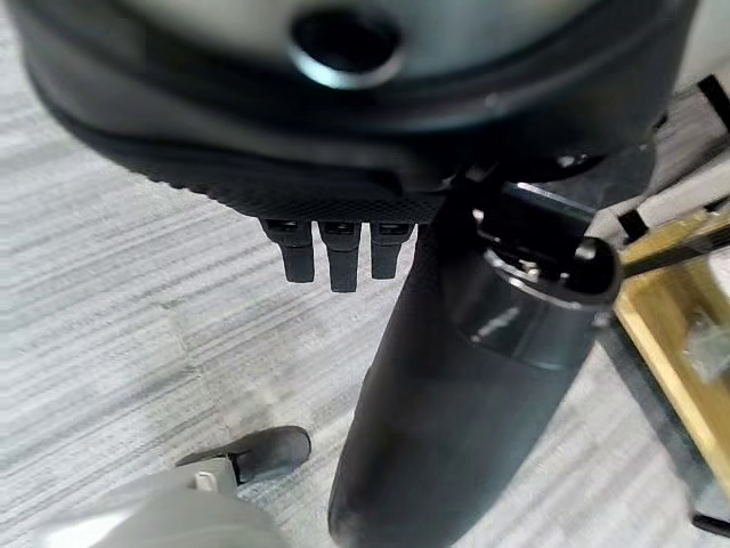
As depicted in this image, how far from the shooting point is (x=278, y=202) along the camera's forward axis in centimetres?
7.4

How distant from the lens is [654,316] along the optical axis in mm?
663

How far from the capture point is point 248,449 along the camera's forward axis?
48.1 cm

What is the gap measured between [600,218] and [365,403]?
882 mm

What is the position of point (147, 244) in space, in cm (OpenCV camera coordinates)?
(-36.1, -6.7, 53.5)

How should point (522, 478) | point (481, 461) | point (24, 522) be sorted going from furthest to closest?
1. point (522, 478)
2. point (24, 522)
3. point (481, 461)

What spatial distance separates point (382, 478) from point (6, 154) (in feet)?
2.436

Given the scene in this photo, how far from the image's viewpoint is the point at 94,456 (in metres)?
0.476

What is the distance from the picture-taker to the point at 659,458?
723 mm

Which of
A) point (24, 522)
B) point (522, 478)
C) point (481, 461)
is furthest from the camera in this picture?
point (522, 478)

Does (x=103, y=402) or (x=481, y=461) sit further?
(x=103, y=402)

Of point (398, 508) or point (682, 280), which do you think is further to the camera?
point (682, 280)

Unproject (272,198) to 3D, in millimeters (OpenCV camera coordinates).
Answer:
(-22, -18, 71)

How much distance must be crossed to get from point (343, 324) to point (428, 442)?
52.2 cm

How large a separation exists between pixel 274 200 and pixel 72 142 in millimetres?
675

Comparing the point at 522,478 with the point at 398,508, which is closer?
the point at 398,508

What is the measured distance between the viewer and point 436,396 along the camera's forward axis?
0.224ft

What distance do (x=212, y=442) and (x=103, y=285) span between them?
0.928 feet

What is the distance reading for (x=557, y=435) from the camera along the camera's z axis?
67.3 centimetres

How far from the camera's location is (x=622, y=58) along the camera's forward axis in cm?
4.1

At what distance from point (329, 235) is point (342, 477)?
77 mm

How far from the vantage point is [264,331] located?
1.820 feet

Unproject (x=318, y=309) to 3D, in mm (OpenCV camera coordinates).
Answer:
(-106, 37, 581)
